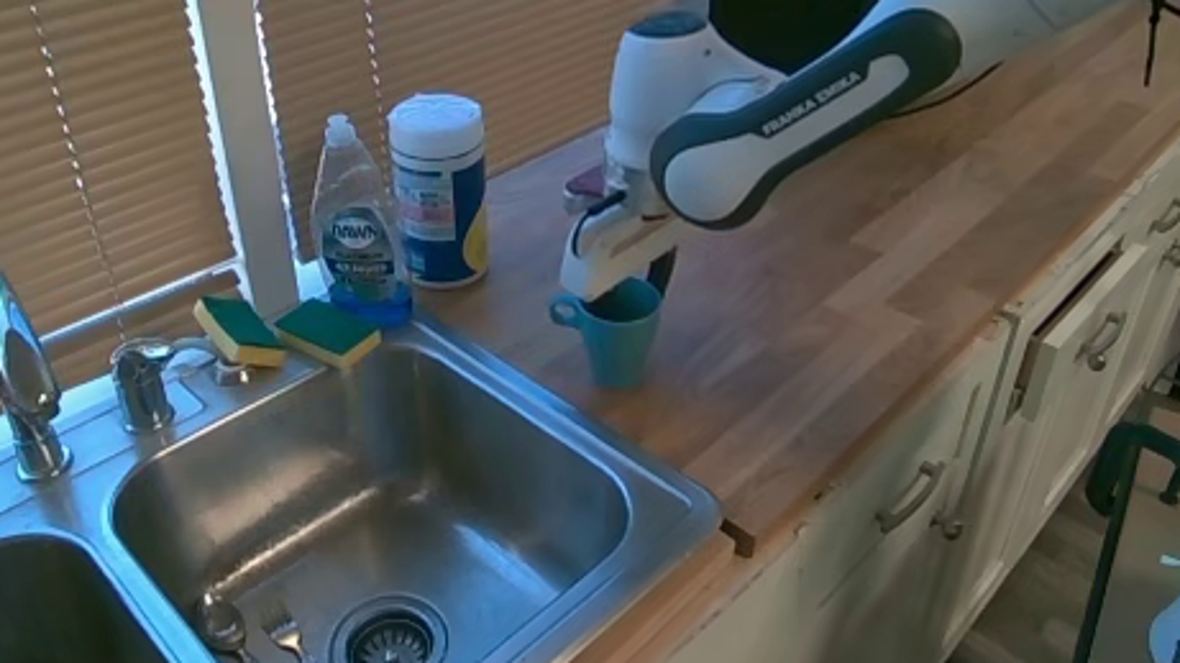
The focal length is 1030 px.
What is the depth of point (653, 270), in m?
1.083
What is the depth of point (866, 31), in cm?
73.6
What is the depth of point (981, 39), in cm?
72.0
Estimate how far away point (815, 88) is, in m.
0.753
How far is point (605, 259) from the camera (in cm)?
96.0
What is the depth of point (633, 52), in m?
0.891
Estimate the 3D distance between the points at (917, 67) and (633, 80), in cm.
25.3
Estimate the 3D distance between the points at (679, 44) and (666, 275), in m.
0.294
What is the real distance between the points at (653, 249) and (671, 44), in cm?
23.1
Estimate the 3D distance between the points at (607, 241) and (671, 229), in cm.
11.0
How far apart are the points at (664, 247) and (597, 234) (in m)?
0.122
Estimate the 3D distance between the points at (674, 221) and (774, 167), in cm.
24.8
